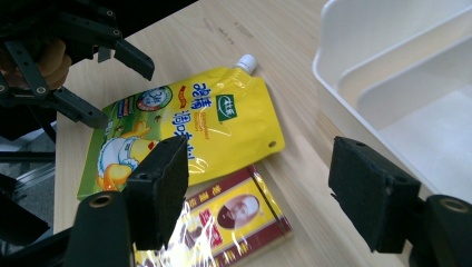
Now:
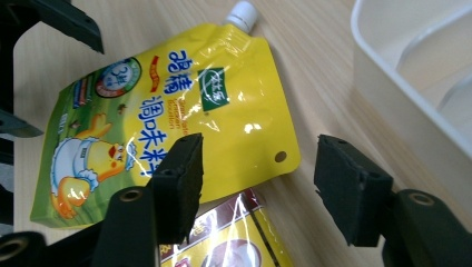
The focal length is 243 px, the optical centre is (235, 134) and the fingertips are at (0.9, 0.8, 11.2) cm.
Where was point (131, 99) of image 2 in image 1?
[165, 112]
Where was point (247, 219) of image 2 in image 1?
[250, 181]
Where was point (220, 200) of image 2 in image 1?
[232, 172]
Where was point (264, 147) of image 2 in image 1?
[261, 141]
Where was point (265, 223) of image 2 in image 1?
[262, 183]
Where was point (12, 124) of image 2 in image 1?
[97, 114]
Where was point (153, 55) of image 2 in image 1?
[181, 85]
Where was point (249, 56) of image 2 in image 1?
[251, 88]
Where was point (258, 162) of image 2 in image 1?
[257, 149]
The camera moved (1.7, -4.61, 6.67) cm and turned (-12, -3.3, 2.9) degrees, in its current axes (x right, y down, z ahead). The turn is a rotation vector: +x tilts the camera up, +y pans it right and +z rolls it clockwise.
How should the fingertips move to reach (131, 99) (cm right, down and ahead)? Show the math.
Match in image 1: (165, 112)
Lens distortion: small
With the camera's turn undone = (165, 112) rotated by (12, 3.3, -2.9) degrees = (175, 63)
Shift in x = 175 - 131 = 44 px
Pixels from centre = 175 - 235 = -60 px
Depth = (focal length × move right - pixels from centre × move ahead) / shift = (243 × 1.7 - (-60) × 6.67) / 44 = (413.1 - (-400.2)) / 44 = 813.3 / 44 = 18.5 cm
Right of the camera = (x - centre x) × depth / focal length = (131 - 235) × 18.5 / 243 = -7.9 cm
Down from the camera = (y - centre y) × depth / focal length = (99 - 134) × 18.5 / 243 = -2.7 cm
From the fingertips = (right, down, depth) - fingertips = (-7.9, -2.7, 18.5) - (0.9, 0.8, 11.2) = (-8.8, -3.5, 7.3) cm
Between the fingers? no
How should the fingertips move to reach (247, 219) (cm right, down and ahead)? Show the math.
Match in image 1: (250, 181)
Lens distortion: small
With the camera's turn undone = (250, 181) rotated by (12, 3.3, -2.9) degrees = (265, 128)
Shift in y = 128 - 219 = -91 px
Pixels from centre = 128 - 134 = -6 px
Depth = (focal length × move down - pixels from centre × move ahead) / shift = (243 × (-4.61) - (-6) × 6.67) / (-91) = (-1120.23 - (-40.02)) / (-91) = -1080.21 / (-91) = 11.9 cm
Right of the camera = (x - centre x) × depth / focal length = (247 - 235) × 11.9 / 243 = 0.6 cm
Down from the camera = (y - centre y) × depth / focal length = (219 - 134) × 11.9 / 243 = 4.2 cm
From the fingertips = (right, down, depth) - fingertips = (0.6, 4.2, 11.9) - (0.9, 0.8, 11.2) = (-0.3, 3.4, 0.7) cm
Between the fingers? no
